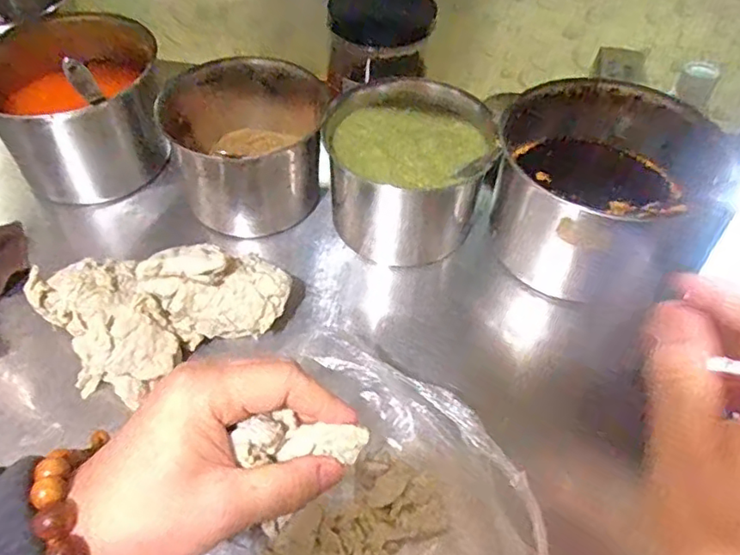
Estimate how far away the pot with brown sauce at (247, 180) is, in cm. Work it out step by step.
Opposite edges: (243, 56), (243, 239)
Actual span ~ 15.8 cm
Span in the image = 239 - 56 = 183 px
Focal length ~ 580 px
Distance = focal length * actual span / span in the image = 580 * 15.8 / 183 = 50.1 cm
